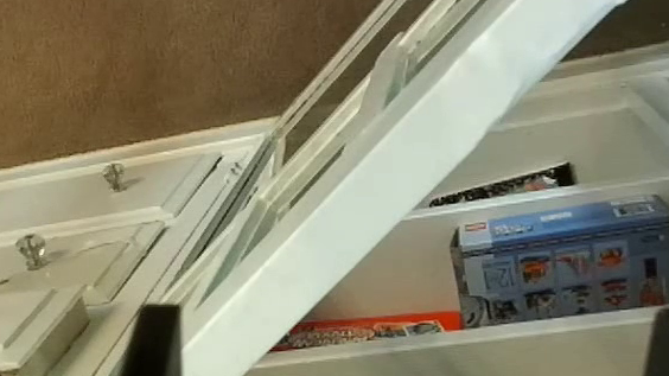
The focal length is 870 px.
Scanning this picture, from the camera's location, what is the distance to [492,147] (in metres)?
1.098

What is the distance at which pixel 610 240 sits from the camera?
32.87 inches

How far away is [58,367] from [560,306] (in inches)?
18.95

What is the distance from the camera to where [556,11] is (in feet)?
0.961

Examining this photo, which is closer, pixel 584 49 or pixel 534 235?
pixel 534 235

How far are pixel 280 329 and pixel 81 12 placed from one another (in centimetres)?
107.2

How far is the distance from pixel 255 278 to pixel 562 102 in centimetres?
89.0

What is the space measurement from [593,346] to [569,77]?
63.2 centimetres

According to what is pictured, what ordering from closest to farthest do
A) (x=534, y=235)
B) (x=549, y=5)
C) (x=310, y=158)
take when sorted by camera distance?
(x=549, y=5), (x=310, y=158), (x=534, y=235)

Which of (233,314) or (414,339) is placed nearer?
(233,314)

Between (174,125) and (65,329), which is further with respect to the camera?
(174,125)

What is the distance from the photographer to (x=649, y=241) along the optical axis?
83.2cm

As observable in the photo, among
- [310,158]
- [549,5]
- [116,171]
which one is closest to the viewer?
[549,5]

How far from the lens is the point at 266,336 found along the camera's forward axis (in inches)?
13.21

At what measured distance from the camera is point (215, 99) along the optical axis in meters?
1.307

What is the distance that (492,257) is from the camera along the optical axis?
851 millimetres

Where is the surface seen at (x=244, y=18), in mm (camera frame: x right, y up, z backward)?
(-131, 244, -1268)

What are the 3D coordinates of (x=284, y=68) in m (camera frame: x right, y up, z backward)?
(-0.076, 0.174, -1.281)

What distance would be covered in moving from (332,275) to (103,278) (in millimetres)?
490

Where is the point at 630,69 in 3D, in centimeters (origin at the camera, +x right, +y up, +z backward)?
(37.4, 14.9, -116.8)

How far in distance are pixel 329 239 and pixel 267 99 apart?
993mm

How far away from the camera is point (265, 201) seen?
0.570 metres

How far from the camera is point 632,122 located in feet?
3.548
